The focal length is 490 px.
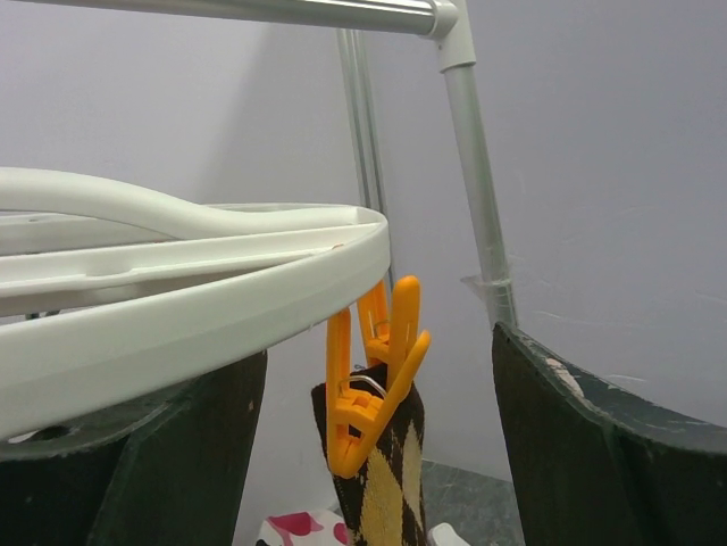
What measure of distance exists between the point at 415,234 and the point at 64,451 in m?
0.717

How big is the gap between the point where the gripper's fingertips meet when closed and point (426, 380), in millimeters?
684

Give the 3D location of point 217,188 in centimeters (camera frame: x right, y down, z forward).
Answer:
(-17.9, -10.4, 61.1)

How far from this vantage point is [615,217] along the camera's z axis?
1.871 feet

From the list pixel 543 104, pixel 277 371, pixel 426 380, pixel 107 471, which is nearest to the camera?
pixel 107 471

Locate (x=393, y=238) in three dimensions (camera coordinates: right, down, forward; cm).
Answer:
(5.0, -5.6, 79.5)

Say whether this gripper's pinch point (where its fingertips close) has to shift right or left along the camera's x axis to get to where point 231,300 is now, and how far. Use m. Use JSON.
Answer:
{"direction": "left", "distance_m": 0.031}

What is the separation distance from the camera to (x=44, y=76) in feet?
1.590

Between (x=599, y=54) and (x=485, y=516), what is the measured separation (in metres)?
0.586

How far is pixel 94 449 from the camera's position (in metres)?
0.064

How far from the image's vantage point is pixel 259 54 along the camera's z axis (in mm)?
656

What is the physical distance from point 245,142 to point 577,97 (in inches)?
16.28

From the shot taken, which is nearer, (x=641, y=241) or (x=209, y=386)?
(x=209, y=386)

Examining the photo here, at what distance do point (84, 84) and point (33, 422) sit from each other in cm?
53.4

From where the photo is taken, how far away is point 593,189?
581 millimetres

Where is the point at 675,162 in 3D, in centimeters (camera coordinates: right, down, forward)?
(34.1, -12.1, 51.9)

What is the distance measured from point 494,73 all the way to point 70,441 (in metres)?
0.665

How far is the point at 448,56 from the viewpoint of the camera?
332 mm

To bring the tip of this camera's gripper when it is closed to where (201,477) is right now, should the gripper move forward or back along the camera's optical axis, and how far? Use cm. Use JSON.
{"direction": "back", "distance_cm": 5.3}

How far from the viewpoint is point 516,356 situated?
12.0 centimetres

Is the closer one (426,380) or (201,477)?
(201,477)

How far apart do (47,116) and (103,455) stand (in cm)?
53.4

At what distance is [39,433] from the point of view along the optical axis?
76 mm

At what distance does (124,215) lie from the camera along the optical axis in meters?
0.191

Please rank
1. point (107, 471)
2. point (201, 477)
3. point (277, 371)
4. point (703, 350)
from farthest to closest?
point (277, 371) → point (703, 350) → point (201, 477) → point (107, 471)

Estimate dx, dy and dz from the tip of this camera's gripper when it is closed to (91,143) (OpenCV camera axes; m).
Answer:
(-0.284, -0.152, 0.365)

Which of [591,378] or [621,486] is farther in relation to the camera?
[591,378]
